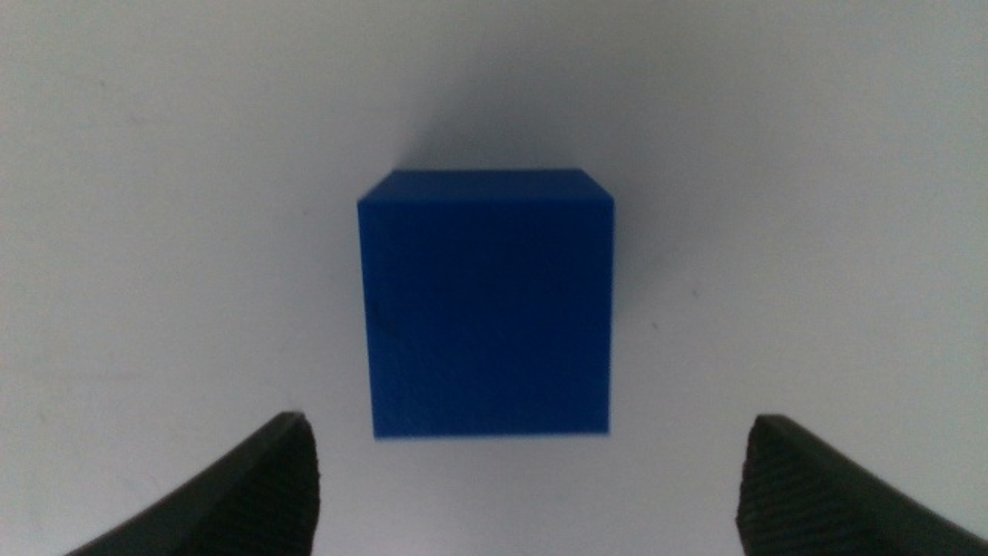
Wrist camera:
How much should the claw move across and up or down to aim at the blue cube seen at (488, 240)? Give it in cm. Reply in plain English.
Getting the TCP in line with the blue cube seen at (488, 240) takes 0.7 centimeters to the left and 3.4 centimeters up.

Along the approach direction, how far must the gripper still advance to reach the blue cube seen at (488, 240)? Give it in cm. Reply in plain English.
The approach depth from the fingertips to the blue cube seen at (488, 240) is about 2.3 centimeters.

